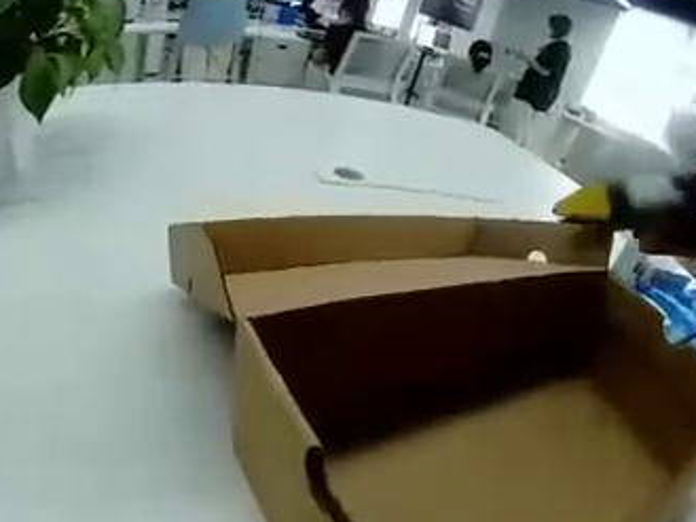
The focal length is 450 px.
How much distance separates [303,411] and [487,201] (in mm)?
524

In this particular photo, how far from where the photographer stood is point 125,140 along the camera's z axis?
56.2cm

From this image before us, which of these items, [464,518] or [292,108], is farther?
[292,108]

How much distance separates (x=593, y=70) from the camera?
14.063ft

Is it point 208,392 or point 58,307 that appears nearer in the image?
point 208,392

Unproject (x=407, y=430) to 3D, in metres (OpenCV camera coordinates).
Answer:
(0.031, 0.089, 0.222)

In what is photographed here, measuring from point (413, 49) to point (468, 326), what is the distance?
2.804 metres

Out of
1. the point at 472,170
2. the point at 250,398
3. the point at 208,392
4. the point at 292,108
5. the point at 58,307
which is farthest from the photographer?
the point at 292,108

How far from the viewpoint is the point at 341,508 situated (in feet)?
0.361

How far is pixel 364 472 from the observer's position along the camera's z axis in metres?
0.196

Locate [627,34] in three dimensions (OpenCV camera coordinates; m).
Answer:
(3.001, -2.778, 3.884)

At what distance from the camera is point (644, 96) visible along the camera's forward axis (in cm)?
380.1

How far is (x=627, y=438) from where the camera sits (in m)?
0.249

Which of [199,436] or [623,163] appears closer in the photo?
[199,436]

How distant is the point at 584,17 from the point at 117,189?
18.648 ft

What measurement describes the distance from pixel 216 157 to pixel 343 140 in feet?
0.797

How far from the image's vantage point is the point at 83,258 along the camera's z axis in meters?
0.323

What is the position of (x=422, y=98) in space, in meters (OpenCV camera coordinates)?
(0.542, -1.288, 3.291)

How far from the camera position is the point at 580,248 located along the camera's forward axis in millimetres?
335

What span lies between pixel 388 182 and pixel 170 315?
38.2 centimetres

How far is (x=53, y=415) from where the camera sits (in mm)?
200

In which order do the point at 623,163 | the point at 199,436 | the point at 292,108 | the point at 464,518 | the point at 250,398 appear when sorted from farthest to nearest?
the point at 623,163
the point at 292,108
the point at 199,436
the point at 464,518
the point at 250,398

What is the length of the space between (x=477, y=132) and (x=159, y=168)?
0.889 metres
